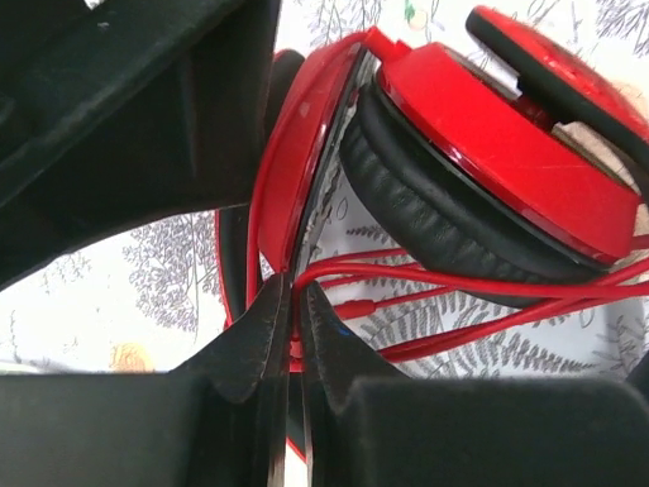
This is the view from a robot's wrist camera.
Query: Is the gap between the camera and point (x=44, y=215) smaller than 0.1 meters?
A. No
B. Yes
Result: B
Query: Who is nearer to the camera, point (x=74, y=316) or point (x=413, y=225)?
A. point (x=413, y=225)
B. point (x=74, y=316)
Result: A
Query: Is point (x=330, y=123) in front of point (x=566, y=357), as seen from the camera?
A. No
B. Yes
Result: B
Query: How far is point (x=573, y=208) from where the picture was taken?
A. 0.25 meters
B. 0.11 meters
Result: B
Query: need distance point (x=413, y=225) to point (x=44, y=215)
A. 0.05 meters
B. 0.03 meters
C. 0.08 meters
Result: C
Query: Let me check the distance from point (x=330, y=123) to point (x=566, y=357).
A. 0.14 meters
B. 0.27 meters
C. 0.54 meters
D. 1.06 meters
Result: A
